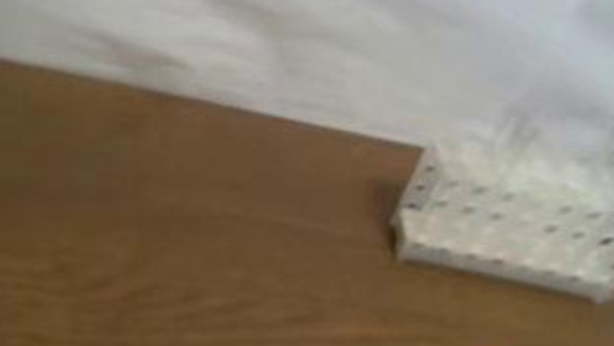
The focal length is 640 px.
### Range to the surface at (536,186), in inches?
approximately 19.2in

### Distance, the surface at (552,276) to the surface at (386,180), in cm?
approximately 16.1cm

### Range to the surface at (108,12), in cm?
approximately 58.5cm

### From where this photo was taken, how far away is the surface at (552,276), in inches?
approximately 21.0in

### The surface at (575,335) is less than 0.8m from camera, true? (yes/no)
yes

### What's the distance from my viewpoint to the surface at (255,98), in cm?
approximately 64.2cm

